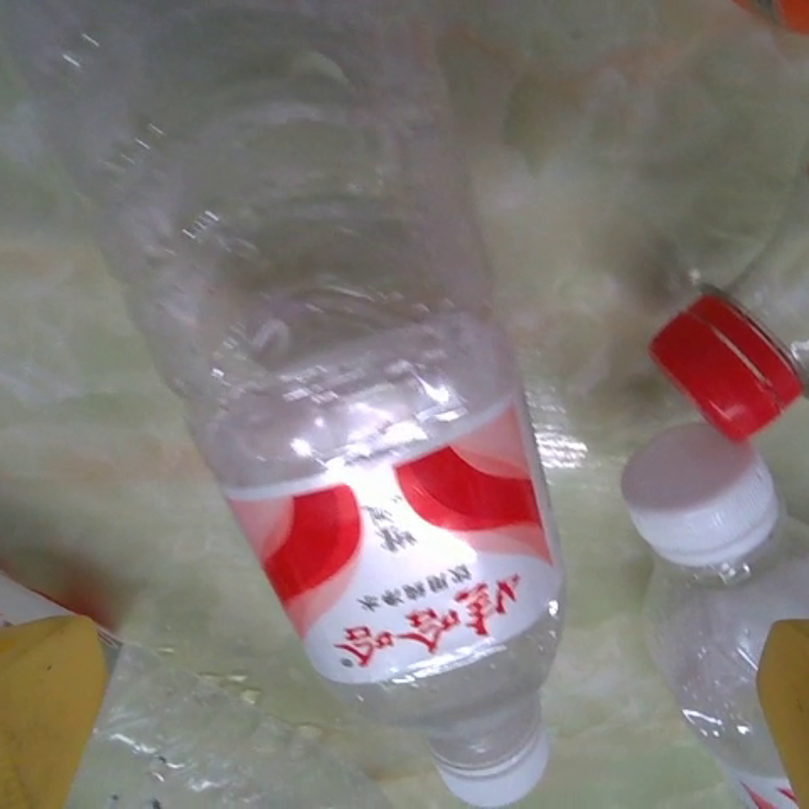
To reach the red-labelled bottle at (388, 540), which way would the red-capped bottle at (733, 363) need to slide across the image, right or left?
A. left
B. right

A. left

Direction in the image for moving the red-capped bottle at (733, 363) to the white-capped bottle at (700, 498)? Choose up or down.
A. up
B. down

B. down

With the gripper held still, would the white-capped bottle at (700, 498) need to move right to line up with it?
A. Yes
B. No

B. No

